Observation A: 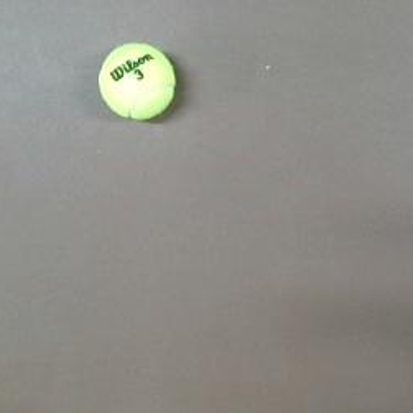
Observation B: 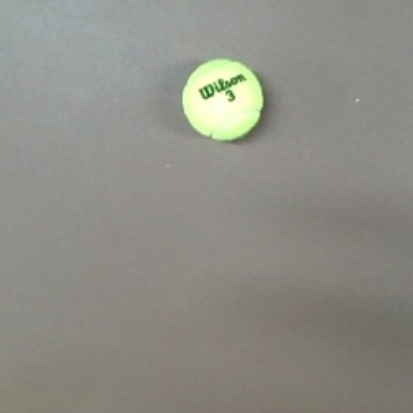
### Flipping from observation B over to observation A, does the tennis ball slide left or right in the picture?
left

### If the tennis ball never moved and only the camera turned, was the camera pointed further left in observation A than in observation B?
no

